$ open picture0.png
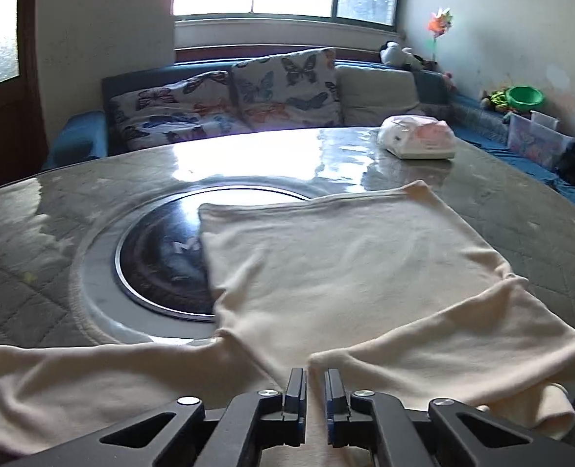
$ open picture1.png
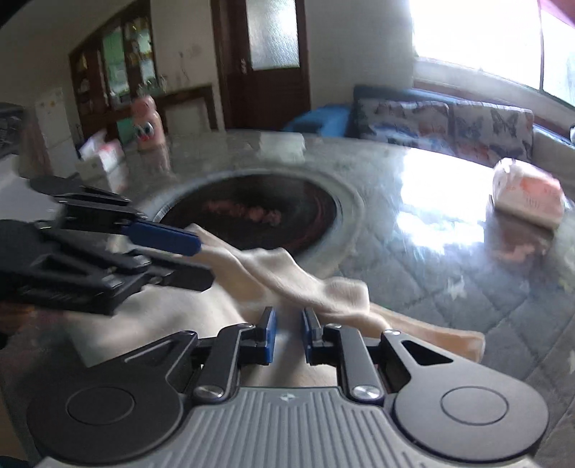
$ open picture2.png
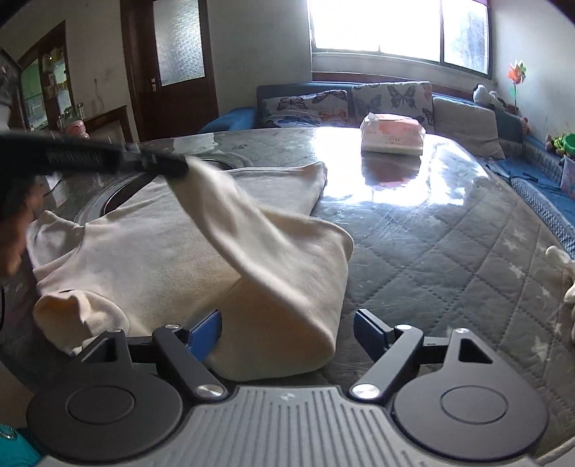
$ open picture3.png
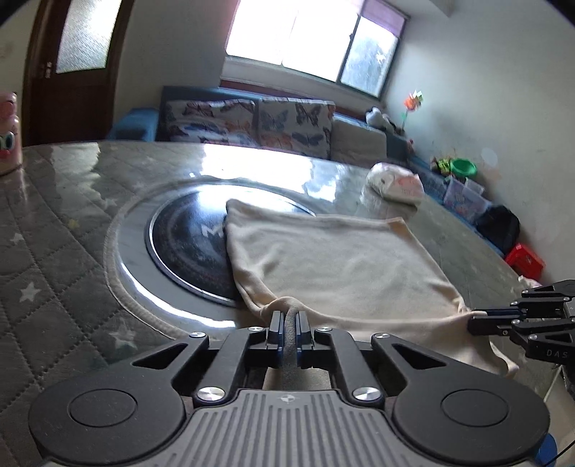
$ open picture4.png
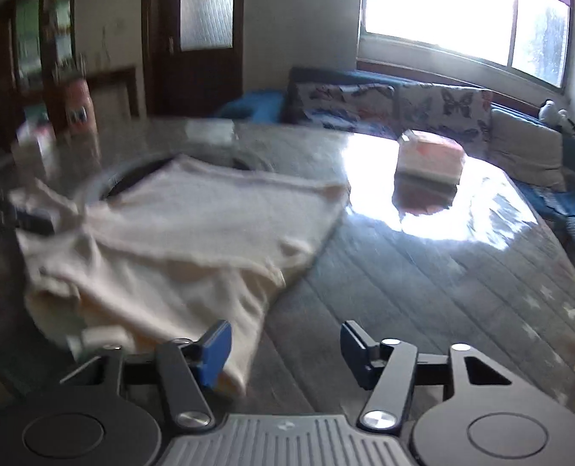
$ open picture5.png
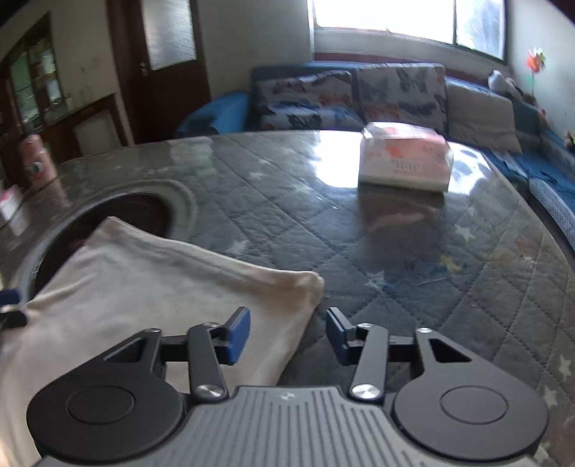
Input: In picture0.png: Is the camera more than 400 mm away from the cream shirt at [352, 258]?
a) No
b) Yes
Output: a) No
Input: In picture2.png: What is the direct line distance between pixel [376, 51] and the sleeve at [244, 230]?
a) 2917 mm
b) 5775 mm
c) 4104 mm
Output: a) 2917 mm
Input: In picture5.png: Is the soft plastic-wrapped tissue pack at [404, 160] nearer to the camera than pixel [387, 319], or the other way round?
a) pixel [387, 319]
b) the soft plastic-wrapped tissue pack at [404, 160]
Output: a) pixel [387, 319]
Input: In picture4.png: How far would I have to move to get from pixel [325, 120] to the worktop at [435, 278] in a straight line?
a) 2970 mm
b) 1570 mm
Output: b) 1570 mm
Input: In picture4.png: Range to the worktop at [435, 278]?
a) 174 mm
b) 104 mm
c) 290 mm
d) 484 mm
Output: c) 290 mm
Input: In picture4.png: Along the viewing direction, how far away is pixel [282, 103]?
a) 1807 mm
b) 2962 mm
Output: a) 1807 mm
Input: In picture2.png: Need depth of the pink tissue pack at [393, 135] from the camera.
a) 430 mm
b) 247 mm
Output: a) 430 mm
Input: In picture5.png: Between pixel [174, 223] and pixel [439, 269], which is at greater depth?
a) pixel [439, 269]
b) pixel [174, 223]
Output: b) pixel [174, 223]
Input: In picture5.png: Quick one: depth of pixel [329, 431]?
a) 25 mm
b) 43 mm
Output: b) 43 mm
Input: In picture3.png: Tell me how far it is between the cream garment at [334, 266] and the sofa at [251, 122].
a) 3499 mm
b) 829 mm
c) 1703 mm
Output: c) 1703 mm
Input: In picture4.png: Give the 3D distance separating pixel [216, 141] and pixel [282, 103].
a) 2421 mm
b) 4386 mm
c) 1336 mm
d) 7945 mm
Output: c) 1336 mm
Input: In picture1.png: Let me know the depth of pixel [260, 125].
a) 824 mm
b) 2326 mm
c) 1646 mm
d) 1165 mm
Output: b) 2326 mm
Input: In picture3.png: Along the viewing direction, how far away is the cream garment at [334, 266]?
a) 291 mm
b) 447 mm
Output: a) 291 mm
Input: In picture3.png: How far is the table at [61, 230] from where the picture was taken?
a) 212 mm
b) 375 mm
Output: a) 212 mm
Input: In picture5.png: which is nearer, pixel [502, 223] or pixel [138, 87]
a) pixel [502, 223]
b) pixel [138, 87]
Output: a) pixel [502, 223]
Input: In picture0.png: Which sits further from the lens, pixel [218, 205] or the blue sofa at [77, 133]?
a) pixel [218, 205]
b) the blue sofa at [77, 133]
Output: b) the blue sofa at [77, 133]
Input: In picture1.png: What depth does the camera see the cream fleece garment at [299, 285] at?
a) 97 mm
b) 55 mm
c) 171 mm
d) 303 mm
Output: c) 171 mm
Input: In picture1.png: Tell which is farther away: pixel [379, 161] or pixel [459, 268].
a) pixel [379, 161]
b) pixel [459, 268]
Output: a) pixel [379, 161]
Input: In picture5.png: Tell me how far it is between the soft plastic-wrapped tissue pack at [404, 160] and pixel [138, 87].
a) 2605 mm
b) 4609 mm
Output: a) 2605 mm
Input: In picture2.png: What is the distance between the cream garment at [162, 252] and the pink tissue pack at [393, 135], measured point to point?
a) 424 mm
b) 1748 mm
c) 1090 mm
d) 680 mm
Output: a) 424 mm
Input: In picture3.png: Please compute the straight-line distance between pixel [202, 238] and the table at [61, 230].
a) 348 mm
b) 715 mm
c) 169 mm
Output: c) 169 mm
